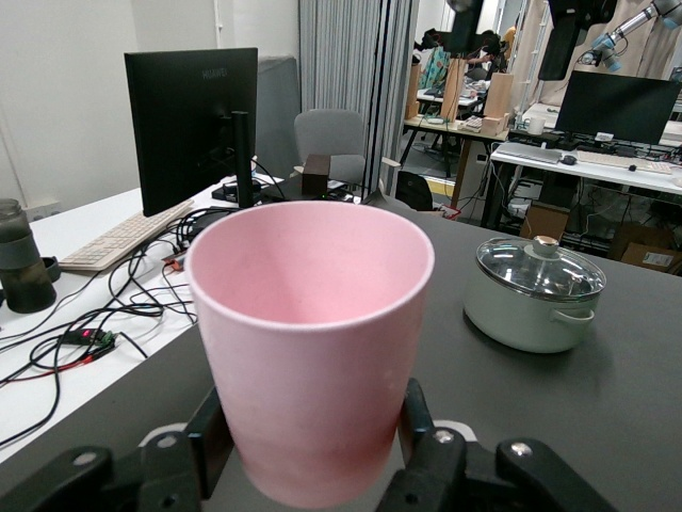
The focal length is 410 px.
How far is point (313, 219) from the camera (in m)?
0.15
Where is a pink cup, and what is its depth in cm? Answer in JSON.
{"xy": [309, 288], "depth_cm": 16.3}
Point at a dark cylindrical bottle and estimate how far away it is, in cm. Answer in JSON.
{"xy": [29, 292], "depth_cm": 78.9}
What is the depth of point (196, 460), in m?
0.12
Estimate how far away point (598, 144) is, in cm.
227.5
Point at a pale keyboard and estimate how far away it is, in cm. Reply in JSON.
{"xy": [119, 240], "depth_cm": 103.2}
